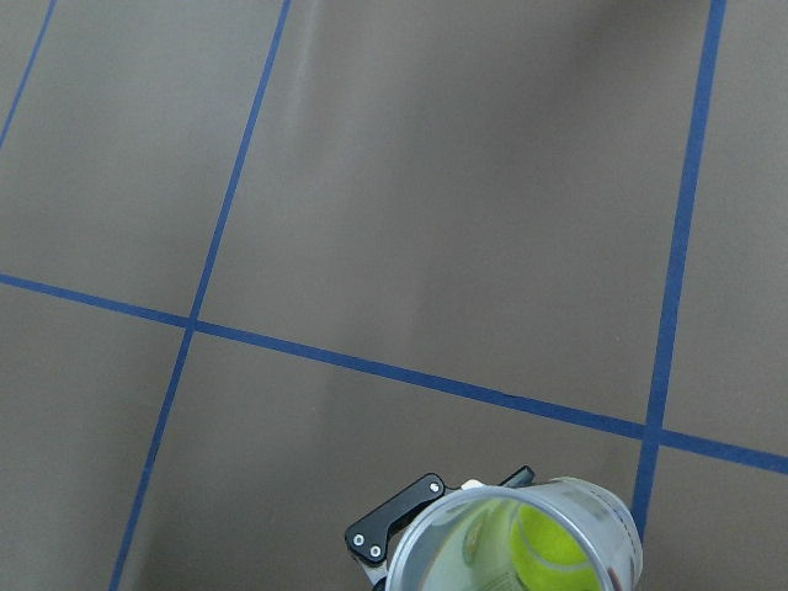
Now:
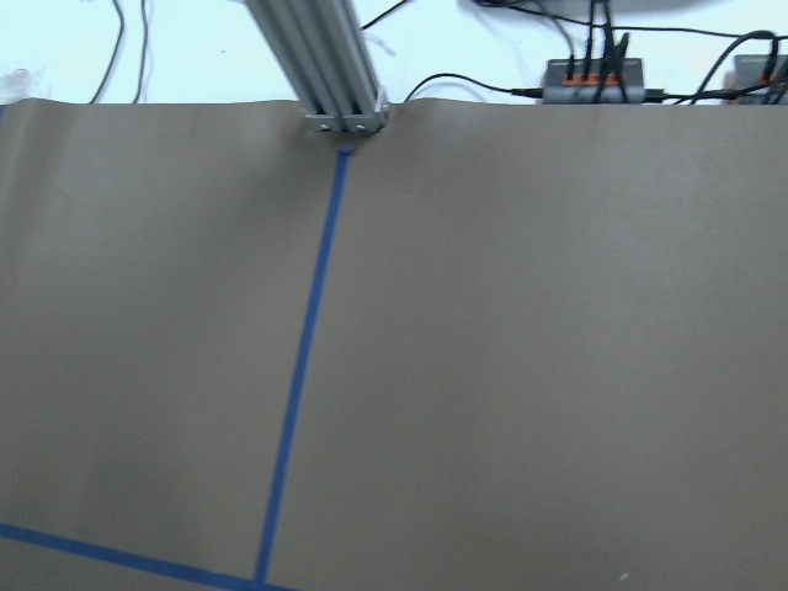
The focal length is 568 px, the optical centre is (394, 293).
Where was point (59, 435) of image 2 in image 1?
[508, 255]
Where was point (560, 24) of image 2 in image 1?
out of view
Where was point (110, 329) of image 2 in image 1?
[555, 148]
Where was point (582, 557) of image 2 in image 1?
out of view
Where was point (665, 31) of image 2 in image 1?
out of view
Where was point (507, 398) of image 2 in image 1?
out of view
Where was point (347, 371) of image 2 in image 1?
out of view
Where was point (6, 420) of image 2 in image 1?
[446, 242]
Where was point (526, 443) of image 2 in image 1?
out of view
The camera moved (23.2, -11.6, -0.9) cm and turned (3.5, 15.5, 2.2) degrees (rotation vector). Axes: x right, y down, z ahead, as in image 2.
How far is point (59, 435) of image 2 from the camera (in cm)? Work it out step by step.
Same point in image 1: (508, 255)
Lens distortion: small
Without the rotation = (508, 255) rotated by (-3.5, -15.5, -2.2) degrees = (352, 289)
Disparity in x = 352 − 59 = 293 px
Pixels from centre = 352 − 394 = -42 px
Depth = (focal length × move right − pixels from centre × move ahead) / disparity = (568 × 23.2 − (-42) × (-0.9)) / 293 = (13177.6 − 37.8) / 293 = 13139.8 / 293 = 44.8 cm
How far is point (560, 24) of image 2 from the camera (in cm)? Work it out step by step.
Same point in image 1: out of view, so can't triangulate
Depth by eye ≈ 57.1 cm
